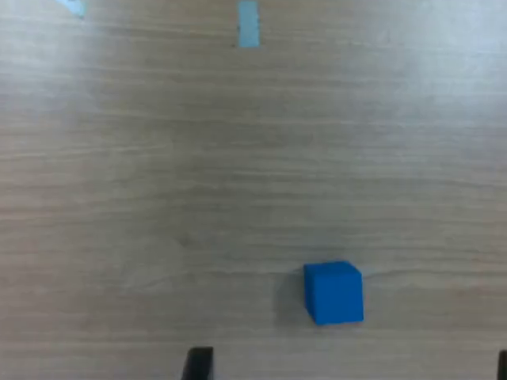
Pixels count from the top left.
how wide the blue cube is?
0.031 m.

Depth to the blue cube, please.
0.248 m.

